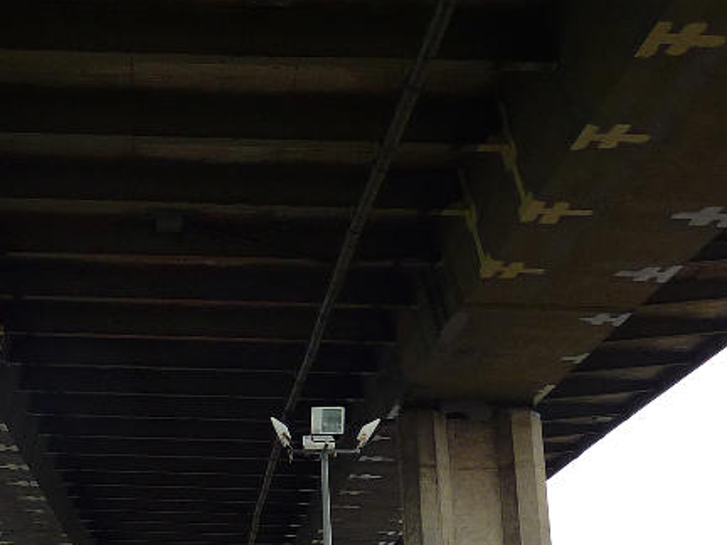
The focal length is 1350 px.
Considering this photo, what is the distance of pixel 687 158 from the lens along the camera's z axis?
57.7ft

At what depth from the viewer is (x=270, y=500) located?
4464 centimetres

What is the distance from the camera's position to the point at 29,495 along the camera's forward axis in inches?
1552

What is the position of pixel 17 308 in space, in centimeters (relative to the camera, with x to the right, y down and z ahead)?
(-673, 69, 2571)

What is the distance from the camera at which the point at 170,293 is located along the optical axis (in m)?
24.0

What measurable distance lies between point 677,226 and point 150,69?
7738 mm

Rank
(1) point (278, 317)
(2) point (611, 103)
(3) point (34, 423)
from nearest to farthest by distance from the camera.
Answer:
(2) point (611, 103) < (1) point (278, 317) < (3) point (34, 423)

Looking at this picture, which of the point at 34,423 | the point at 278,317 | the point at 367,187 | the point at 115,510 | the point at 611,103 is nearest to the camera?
the point at 611,103

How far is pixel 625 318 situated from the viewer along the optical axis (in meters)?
24.0

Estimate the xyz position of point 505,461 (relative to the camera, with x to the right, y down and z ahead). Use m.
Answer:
(2.91, 3.97, 28.84)

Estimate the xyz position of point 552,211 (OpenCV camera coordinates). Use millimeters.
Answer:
(2473, -800, 18801)

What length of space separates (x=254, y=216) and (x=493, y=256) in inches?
157

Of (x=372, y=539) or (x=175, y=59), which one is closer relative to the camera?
(x=175, y=59)

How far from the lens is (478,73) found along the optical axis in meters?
18.3

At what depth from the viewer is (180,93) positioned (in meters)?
18.0

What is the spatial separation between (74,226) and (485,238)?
6755 mm

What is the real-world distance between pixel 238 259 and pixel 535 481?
9.41 m

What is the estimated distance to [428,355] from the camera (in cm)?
2542

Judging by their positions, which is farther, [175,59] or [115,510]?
[115,510]

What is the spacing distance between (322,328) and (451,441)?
5553 mm

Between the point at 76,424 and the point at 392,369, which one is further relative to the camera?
the point at 76,424

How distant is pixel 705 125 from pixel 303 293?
937 cm

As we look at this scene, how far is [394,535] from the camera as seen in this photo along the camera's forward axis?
49.5m
